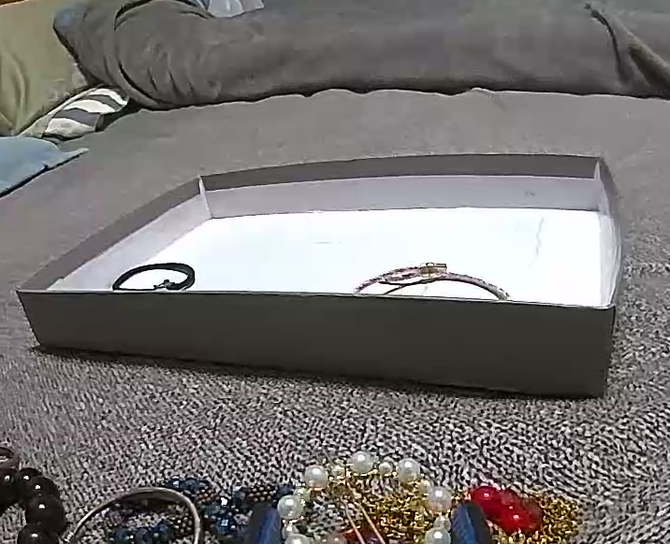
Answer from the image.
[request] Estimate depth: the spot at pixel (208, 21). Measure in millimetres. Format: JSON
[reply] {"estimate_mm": 1256}
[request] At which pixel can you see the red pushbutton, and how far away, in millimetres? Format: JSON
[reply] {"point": null, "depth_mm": null}
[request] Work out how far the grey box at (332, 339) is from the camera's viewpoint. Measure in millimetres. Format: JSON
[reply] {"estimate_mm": 209}
